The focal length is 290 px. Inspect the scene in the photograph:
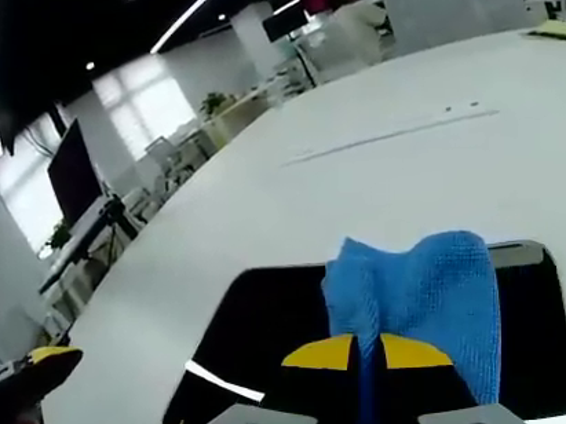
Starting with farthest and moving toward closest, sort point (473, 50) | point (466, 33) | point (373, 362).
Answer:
point (466, 33)
point (473, 50)
point (373, 362)

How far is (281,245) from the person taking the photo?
0.26 meters

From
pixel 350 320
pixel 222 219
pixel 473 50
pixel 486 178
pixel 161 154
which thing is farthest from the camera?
pixel 161 154

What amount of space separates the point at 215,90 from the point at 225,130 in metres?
2.14

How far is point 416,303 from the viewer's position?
4.23 inches

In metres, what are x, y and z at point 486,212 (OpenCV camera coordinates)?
(0.127, 0.001, 0.149)

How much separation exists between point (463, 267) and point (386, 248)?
79 mm

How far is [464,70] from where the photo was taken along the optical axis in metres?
0.38

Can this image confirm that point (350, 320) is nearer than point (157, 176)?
Yes

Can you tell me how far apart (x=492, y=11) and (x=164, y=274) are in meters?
1.04

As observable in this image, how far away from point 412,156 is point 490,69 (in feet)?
0.89

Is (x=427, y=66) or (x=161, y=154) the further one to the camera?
(x=161, y=154)

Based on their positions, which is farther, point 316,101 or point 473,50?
point 316,101

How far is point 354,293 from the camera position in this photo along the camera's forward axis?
12.5cm

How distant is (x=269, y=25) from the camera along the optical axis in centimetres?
330.1

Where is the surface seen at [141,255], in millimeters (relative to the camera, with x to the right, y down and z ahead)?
(-276, 81, 504)

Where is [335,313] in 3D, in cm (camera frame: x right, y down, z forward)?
(2.3, 4.7, 12.6)

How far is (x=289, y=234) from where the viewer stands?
263 mm

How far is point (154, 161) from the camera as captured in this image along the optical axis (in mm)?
3829

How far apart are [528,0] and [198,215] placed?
9.454ft

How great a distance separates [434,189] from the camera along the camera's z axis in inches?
7.78

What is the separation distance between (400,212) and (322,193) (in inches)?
4.06

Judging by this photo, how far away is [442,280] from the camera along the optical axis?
105mm
